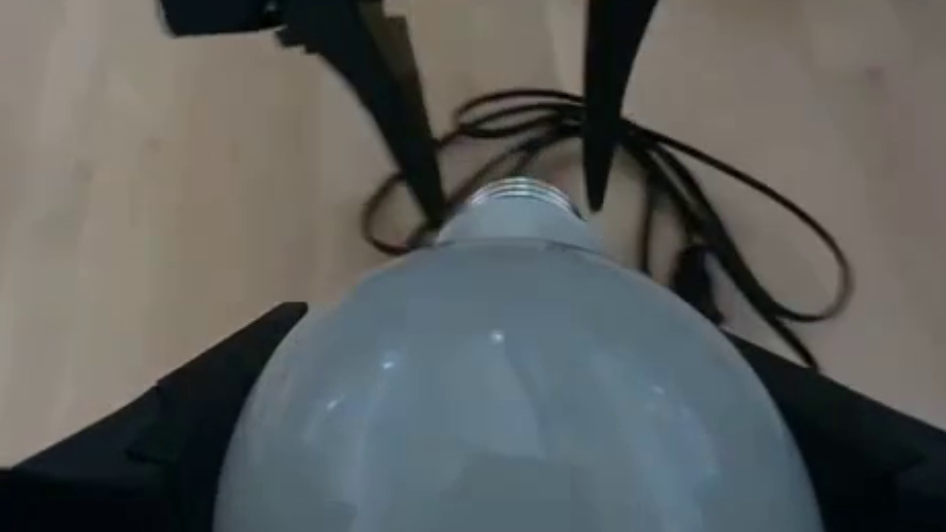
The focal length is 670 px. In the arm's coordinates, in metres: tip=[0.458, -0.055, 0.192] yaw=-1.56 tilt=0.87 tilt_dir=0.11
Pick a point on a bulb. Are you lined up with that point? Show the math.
Bulb: at (345, 418)
Spot straight below the gripper: (472, 334)
Offset right in the picture ≈ -0.012 m
Offset up in the picture ≈ -0.022 m
Picture right, in the arm's axes = (cos(yaw), sin(yaw)) = (cos(-1.56), sin(-1.56)) = (0.011, -1.000)
Picture up, in the arm's axes = (-sin(yaw), cos(yaw)) = (1.000, 0.011)
Move = offset right × picture right + offset up × picture up = -0.012 × (0.011, -1.000) + (-0.022) × (1.000, 0.011) = (-0.022, 0.012) m
Target = tip + move = (0.458, -0.055) + (-0.022, 0.012) = (0.436, -0.043) m
Distance to move = √((-0.022)² + 0.012²) = 0.025 m
Lined up (within 0.02 m)? 0.025 ≥ 0.02, so no
